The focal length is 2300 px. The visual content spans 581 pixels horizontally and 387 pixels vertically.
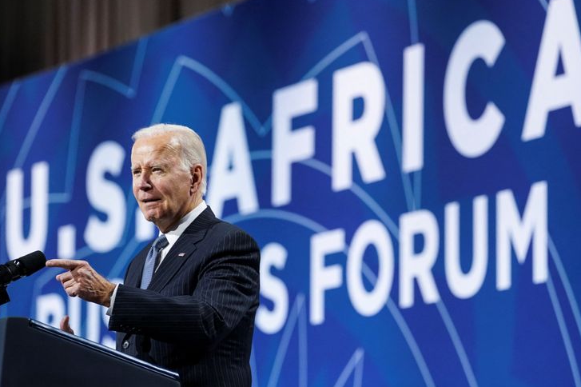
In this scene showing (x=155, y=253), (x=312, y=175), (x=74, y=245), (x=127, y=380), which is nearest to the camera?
(x=127, y=380)

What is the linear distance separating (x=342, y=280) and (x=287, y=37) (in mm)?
1396

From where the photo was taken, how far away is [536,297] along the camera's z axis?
7.39 m

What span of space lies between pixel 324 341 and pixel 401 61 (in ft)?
3.61

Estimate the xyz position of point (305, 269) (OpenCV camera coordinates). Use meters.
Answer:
(0.06, 0.29, 8.96)

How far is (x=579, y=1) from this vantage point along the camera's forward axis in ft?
24.7

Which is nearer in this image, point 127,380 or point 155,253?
point 127,380

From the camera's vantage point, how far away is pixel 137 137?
5734 millimetres

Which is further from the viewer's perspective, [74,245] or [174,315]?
[74,245]

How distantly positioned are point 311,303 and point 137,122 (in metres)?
2.14

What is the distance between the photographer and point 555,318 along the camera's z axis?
7266 millimetres

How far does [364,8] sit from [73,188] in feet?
8.70

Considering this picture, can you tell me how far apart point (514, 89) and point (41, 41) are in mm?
5608

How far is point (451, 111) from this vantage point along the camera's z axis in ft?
26.9

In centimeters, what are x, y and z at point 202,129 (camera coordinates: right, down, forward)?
(-38, -28, 1007)

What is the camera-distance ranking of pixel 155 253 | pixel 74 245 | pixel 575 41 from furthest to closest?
pixel 74 245 → pixel 575 41 → pixel 155 253

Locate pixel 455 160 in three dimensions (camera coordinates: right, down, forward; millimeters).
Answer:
(578, -116, 8071)

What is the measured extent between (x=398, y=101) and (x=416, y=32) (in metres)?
0.27

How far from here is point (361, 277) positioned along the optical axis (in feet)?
27.9

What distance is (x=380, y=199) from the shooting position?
27.8ft

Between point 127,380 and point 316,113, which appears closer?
point 127,380

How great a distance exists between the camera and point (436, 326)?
7934 mm

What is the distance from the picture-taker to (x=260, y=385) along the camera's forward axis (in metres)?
9.23
